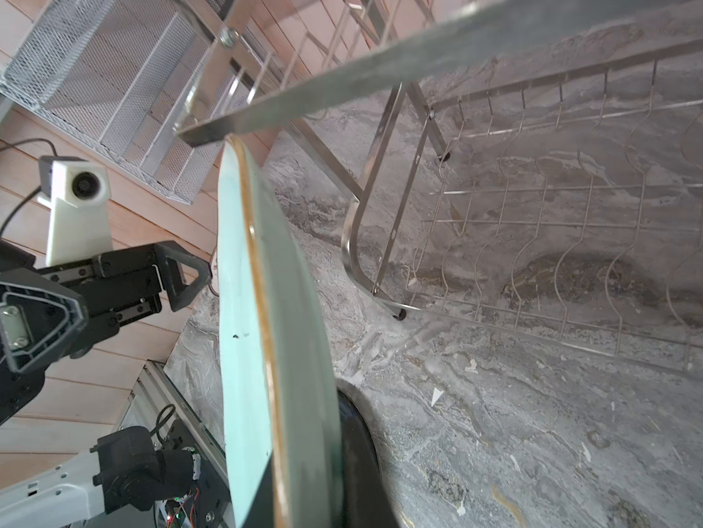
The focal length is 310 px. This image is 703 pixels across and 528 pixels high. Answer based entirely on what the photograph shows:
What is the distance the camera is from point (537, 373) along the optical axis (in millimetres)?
321

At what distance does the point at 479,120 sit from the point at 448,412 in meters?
0.37

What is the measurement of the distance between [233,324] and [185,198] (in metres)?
0.46

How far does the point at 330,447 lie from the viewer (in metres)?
0.07

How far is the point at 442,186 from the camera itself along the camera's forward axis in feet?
1.50

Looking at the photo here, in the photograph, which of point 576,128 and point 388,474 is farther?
point 576,128

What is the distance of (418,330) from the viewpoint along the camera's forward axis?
1.294ft

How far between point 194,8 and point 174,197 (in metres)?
0.49

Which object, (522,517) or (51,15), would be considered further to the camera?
(51,15)

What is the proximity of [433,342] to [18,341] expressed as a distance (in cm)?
37.3

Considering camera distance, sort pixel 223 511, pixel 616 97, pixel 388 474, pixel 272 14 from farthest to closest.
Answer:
1. pixel 272 14
2. pixel 223 511
3. pixel 616 97
4. pixel 388 474

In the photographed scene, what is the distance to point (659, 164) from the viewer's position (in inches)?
13.31

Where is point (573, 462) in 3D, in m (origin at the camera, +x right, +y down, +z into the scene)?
(0.182, 0.154, 0.286)

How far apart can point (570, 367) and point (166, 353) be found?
0.78m

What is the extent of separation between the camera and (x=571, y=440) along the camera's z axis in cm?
29.2

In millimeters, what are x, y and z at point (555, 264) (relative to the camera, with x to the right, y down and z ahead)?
(207, 0, 349)

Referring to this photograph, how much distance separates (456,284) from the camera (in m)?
0.39

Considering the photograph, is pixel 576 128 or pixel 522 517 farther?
pixel 576 128

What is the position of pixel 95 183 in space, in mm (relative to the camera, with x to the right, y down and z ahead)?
(-218, -64, 241)

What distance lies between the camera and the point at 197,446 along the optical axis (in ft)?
1.62

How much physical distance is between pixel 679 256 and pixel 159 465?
2.050 ft

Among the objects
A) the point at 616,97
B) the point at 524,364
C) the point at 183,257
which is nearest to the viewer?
the point at 183,257

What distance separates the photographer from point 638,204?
1.094 feet
